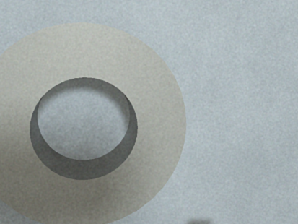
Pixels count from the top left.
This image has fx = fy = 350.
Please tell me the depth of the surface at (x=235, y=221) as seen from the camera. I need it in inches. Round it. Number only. 6
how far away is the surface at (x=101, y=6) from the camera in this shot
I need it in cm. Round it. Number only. 12
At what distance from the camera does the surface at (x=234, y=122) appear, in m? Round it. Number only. 0.14
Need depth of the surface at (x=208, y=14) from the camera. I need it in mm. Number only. 127
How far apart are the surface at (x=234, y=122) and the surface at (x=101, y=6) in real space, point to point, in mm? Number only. 67
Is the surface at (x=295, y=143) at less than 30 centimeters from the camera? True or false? True
